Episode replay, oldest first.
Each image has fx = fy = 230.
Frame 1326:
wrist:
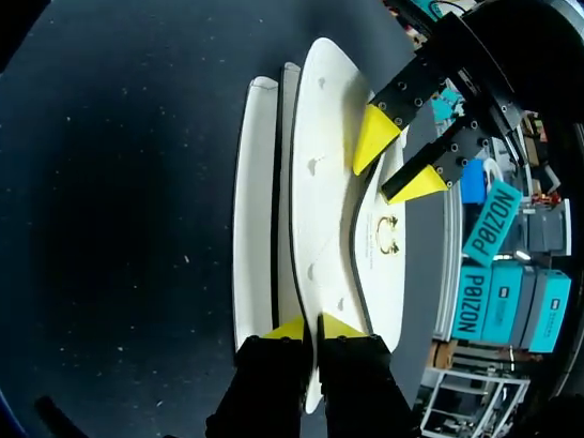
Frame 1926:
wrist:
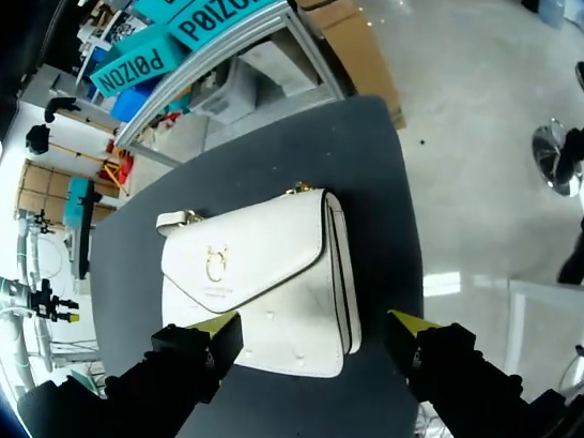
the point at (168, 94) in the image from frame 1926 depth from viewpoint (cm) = 65.5
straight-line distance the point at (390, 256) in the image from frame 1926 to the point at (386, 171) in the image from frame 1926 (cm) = 7.3
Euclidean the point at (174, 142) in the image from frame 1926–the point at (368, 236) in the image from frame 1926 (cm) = 211.8
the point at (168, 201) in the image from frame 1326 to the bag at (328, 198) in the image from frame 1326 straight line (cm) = 8.0
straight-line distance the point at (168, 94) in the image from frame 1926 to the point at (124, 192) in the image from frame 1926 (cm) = 273.0
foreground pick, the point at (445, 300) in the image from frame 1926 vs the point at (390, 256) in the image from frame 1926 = point at (390, 256) in the image from frame 1926
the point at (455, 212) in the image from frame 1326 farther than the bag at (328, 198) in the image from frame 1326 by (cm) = 65.4
